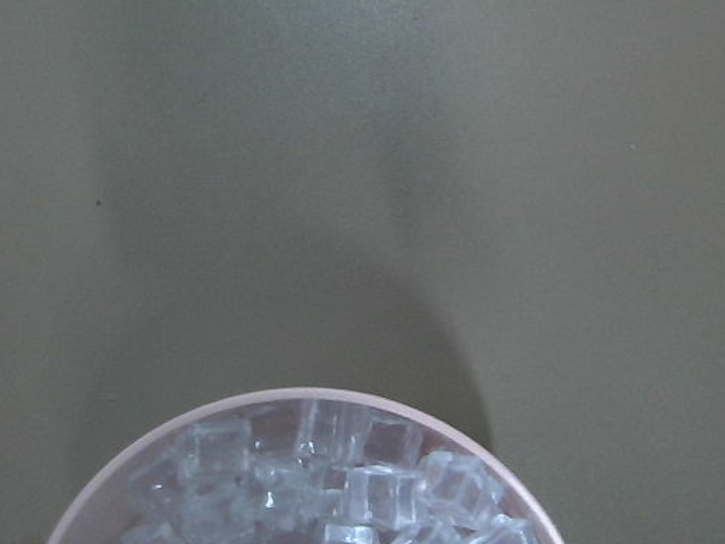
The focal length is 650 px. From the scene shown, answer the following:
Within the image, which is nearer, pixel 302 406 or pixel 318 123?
pixel 302 406

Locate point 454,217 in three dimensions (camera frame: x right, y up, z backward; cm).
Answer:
(4.5, 2.6, -31.8)

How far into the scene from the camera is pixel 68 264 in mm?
322

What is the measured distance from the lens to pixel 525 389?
317 mm

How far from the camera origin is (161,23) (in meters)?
0.32

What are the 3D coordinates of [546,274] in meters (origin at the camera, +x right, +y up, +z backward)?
(0.090, -0.001, -0.317)

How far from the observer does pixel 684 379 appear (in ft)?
1.03

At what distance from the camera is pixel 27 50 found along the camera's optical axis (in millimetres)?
321

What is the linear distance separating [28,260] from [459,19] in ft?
0.79

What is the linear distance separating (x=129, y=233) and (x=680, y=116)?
0.27 m

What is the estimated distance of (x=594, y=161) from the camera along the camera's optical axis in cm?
31.5

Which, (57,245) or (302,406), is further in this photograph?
(57,245)

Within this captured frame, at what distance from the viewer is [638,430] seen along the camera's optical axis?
12.44 inches

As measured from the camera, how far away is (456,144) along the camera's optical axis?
31.7cm

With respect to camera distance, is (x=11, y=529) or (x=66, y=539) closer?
(x=66, y=539)

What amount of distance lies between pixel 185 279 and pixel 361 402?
0.453 ft

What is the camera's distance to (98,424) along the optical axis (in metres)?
0.32

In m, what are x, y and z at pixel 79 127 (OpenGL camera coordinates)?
(-0.138, 0.071, -0.321)

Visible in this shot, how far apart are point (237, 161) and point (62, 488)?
7.26 inches

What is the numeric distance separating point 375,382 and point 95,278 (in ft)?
0.48

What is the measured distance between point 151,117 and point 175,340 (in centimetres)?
11.0
